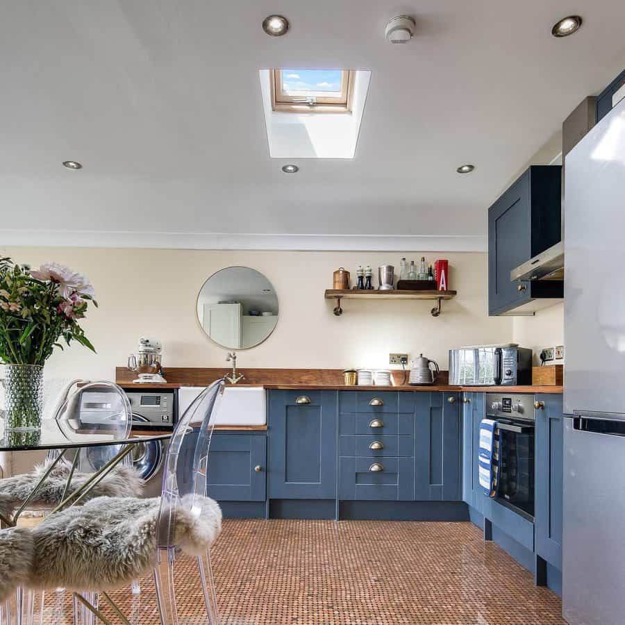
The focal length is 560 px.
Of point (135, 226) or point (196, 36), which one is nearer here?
point (196, 36)

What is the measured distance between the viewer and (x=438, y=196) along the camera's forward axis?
397cm

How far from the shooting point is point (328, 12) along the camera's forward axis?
6.65 ft

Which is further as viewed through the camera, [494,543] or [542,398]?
[494,543]

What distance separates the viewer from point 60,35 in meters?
2.19

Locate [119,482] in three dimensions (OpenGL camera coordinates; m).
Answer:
(-0.70, -0.61, -2.02)

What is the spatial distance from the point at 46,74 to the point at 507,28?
1.93 m

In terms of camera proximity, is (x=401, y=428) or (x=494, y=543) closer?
(x=494, y=543)

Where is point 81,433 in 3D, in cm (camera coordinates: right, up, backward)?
(-80, -42, -194)

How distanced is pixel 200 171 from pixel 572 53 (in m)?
2.21

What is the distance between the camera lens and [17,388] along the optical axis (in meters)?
1.75

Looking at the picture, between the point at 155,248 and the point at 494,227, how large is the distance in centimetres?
269

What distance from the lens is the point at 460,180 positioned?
144 inches

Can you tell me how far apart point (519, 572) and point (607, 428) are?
4.77 feet

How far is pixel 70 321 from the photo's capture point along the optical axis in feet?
5.99

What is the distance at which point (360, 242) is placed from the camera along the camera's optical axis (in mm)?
4637

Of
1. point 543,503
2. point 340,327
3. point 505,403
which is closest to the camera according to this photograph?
point 543,503

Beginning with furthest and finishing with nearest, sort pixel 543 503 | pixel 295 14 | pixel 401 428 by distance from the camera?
pixel 401 428 > pixel 543 503 > pixel 295 14

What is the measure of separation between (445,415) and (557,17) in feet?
8.40

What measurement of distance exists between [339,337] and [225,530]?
177cm

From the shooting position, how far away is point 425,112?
276cm

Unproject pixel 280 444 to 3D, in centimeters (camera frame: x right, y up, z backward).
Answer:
(-22, -90, -382)

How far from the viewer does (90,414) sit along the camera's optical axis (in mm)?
2510
